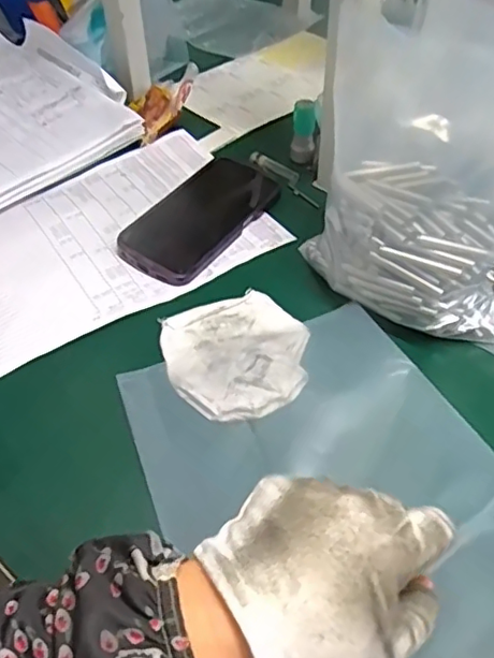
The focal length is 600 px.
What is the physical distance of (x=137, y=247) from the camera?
536 millimetres

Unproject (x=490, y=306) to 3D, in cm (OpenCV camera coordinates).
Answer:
(18.6, -1.7, 46.5)

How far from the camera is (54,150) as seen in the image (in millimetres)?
640

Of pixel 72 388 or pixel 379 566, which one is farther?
pixel 72 388

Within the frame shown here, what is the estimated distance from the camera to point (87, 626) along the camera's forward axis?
0.231m

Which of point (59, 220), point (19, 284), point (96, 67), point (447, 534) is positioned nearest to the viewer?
point (447, 534)

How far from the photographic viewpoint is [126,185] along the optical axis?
0.621 meters

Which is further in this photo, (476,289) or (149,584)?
(476,289)

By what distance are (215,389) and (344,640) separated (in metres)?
0.222

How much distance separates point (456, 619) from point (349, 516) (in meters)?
0.086

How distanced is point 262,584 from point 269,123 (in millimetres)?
582

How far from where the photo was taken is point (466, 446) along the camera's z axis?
33.0cm

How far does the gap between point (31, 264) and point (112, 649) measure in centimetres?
38.1

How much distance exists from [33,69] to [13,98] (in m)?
0.064

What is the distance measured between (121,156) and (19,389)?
0.311 m

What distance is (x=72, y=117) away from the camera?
68.5 cm

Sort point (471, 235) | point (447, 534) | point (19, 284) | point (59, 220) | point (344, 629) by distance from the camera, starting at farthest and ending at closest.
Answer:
point (59, 220)
point (19, 284)
point (471, 235)
point (447, 534)
point (344, 629)

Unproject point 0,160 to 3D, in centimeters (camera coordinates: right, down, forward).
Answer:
(-24.8, -16.9, 61.0)

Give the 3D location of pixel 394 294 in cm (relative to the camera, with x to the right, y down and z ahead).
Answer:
(10.9, -2.5, 44.7)

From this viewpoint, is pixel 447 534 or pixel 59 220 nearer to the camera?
pixel 447 534

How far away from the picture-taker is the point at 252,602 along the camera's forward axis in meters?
0.230

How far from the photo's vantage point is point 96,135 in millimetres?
656

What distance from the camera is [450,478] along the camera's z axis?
0.322m
